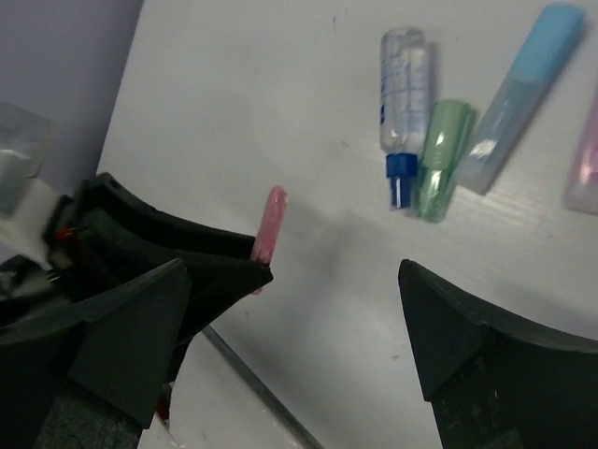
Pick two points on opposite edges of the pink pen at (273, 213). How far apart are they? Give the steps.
Physical size ≈ 5.5 cm
Edges: (259, 261), (281, 187)
Size in the image = √((281 − 259)² + (261 − 187)²) = 77 px
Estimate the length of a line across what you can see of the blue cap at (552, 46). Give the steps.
Physical size ≈ 2.6 cm
Edges: (530, 33), (568, 55)
Size in the image = √((568 − 530)² + (55 − 33)²) = 44 px
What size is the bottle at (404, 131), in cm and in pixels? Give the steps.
Physical size ≈ 13.6 cm
Edges: (403, 208), (406, 28)
Size in the image = √((406 − 403)² + (208 − 28)²) = 180 px
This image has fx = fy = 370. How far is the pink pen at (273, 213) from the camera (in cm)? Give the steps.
Depth = focal length × physical size / size in the image = 370 × 5.5 / 77 = 26.4 cm
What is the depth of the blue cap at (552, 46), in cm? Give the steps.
Depth = focal length × physical size / size in the image = 370 × 2.6 / 44 = 21.9 cm
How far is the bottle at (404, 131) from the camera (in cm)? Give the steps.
Depth = focal length × physical size / size in the image = 370 × 13.6 / 180 = 28.0 cm
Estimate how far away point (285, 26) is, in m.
0.371
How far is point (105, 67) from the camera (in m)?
0.581
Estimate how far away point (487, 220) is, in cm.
24.6
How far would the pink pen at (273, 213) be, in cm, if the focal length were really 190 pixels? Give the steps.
Depth = focal length × physical size / size in the image = 190 × 5.5 / 77 = 13.6 cm
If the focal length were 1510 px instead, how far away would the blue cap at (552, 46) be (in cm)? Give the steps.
Depth = focal length × physical size / size in the image = 1510 × 2.6 / 44 = 89.2 cm
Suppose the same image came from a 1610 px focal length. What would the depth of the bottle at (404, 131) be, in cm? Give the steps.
Depth = focal length × physical size / size in the image = 1610 × 13.6 / 180 = 121.6 cm
